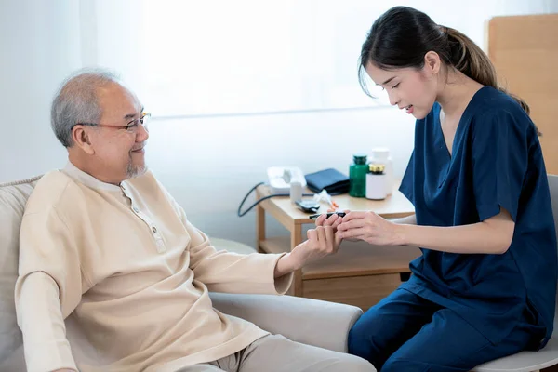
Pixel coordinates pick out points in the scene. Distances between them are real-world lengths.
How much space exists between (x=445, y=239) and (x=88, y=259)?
30.5 inches

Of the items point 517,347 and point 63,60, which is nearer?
point 517,347

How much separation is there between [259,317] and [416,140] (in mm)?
611

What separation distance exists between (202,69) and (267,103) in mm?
303

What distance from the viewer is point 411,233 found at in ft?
5.23

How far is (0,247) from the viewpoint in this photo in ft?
4.82

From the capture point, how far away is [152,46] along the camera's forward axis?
277 centimetres

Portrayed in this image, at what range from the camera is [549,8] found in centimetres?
317

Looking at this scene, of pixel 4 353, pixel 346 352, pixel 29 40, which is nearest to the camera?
pixel 4 353

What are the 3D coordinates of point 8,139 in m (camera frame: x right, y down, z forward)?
(-1.02, -0.18, 2.71)

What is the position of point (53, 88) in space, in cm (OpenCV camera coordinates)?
(-86, -37, 272)

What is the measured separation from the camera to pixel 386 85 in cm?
170

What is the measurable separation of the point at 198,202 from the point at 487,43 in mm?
1345

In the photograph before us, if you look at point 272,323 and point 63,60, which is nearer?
point 272,323

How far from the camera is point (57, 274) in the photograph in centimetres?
142

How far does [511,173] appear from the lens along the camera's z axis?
61.9 inches

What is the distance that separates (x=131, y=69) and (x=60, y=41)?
277mm

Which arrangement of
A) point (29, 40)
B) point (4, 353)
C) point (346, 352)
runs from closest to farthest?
point (4, 353)
point (346, 352)
point (29, 40)

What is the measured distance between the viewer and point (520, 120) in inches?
62.7

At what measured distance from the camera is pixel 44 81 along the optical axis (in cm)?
271

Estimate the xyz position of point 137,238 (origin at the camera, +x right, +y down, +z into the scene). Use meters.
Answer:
(-0.32, 0.12, 1.64)

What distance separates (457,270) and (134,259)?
2.48ft
